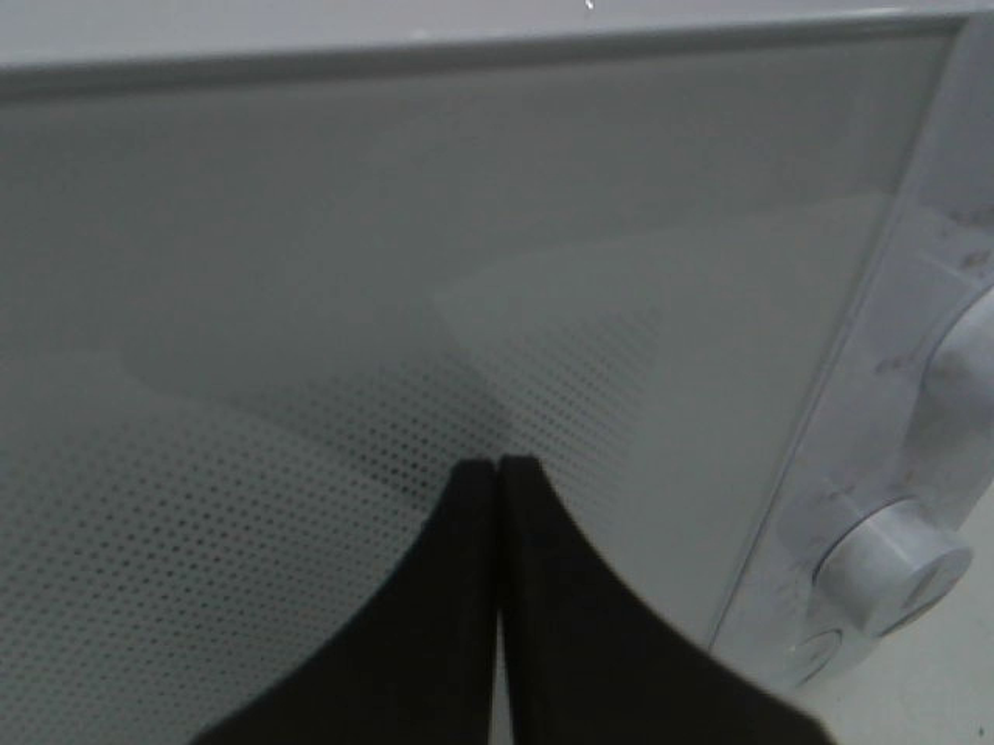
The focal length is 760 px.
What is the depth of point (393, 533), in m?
0.129
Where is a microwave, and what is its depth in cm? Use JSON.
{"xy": [330, 255], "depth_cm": 9.7}
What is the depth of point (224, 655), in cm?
12.7
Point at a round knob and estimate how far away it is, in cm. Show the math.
Pixel: (895, 565)
Edge pixels: (847, 612), (936, 523)
Size in the image = √((936 − 847)² + (612 − 523)²) = 126 px
Actual size ≈ 3.4 cm
Depth = focal length × actual size / size in the image = 760 × 3.4 / 126 = 20.5 cm
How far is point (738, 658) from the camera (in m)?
0.241
